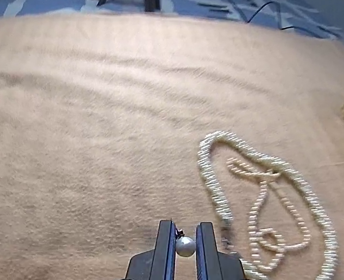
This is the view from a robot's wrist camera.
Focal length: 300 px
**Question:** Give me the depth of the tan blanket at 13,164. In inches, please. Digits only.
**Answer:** 8.6

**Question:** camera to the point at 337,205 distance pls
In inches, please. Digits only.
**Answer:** 9.7

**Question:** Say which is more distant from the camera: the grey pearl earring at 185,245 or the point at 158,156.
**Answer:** point at 158,156

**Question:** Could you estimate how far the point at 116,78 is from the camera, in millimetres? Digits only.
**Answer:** 322

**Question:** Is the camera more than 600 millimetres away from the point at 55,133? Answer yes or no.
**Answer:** no

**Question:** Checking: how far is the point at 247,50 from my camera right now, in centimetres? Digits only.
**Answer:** 43.3

